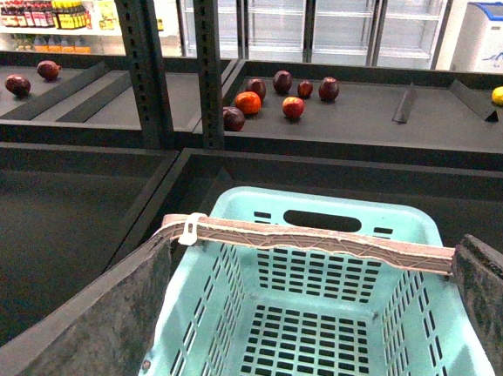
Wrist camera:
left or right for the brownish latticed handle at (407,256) Right.
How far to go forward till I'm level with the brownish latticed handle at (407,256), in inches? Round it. Approximately 5 in.
